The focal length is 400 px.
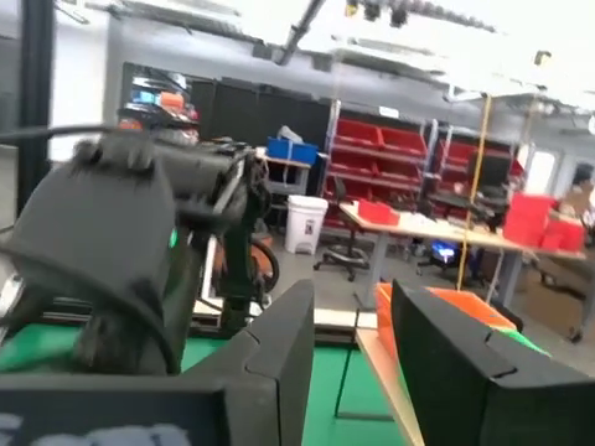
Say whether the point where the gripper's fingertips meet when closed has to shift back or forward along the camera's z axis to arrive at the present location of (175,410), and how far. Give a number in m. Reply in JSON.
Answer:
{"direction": "back", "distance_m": 0.073}

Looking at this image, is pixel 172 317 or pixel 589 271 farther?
pixel 589 271

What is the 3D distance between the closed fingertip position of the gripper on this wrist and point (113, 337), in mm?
158

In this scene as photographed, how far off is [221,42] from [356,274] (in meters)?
2.99

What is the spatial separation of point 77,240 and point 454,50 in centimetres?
469.9

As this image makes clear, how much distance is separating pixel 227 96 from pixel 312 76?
1.18m

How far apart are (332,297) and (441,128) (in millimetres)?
2174

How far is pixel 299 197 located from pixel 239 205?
347.3 cm

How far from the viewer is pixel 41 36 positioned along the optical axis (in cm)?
59.1

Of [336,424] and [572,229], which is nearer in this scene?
[336,424]

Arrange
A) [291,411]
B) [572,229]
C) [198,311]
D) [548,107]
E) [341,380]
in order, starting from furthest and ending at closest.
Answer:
[548,107]
[572,229]
[198,311]
[341,380]
[291,411]

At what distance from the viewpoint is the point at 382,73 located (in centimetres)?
464.0

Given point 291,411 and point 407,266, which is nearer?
point 291,411

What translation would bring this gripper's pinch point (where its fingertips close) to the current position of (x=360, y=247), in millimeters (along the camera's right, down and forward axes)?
(593, 215, 3754)

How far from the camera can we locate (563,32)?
11.709 ft

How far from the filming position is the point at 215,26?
4341 mm

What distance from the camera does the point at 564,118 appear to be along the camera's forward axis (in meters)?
4.58

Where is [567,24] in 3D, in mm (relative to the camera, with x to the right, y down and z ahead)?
(2402, -1773, 3453)

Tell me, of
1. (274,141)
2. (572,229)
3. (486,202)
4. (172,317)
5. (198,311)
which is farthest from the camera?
(274,141)

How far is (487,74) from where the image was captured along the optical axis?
4414mm

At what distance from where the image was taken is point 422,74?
4545mm

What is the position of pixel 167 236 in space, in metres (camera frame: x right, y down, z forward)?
(-0.059, 0.006, 0.185)

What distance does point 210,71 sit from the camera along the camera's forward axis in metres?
4.55

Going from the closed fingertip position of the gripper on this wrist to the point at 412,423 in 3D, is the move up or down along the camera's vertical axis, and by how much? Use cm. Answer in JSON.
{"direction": "down", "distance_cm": 17.8}

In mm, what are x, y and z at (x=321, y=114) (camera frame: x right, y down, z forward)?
(240, -1065, 3937)

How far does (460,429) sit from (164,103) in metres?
2.95

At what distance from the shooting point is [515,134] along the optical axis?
4.63 m
